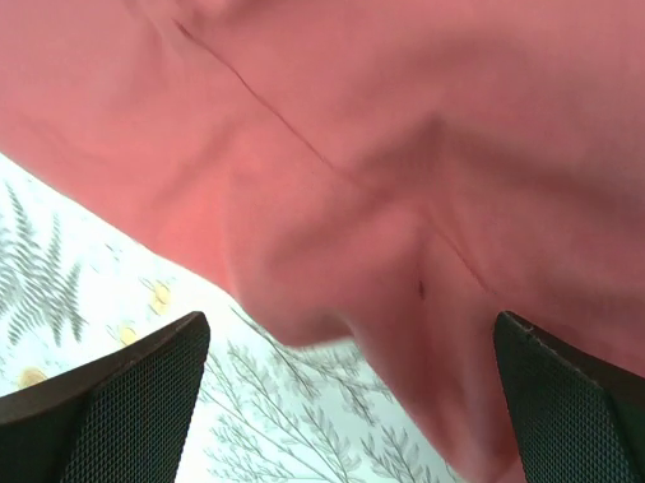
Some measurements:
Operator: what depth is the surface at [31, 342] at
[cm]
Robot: Approx. 29.8 centimeters.
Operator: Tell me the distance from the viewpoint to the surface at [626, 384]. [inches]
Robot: Approx. 3.4 inches.
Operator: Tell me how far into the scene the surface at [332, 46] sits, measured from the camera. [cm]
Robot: Approx. 17.9 centimeters.
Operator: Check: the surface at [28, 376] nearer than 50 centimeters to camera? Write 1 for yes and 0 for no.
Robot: 1
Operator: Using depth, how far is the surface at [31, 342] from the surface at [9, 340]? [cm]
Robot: Approx. 2.2 centimeters.
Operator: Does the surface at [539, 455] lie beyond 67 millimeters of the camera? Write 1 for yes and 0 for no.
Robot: 1
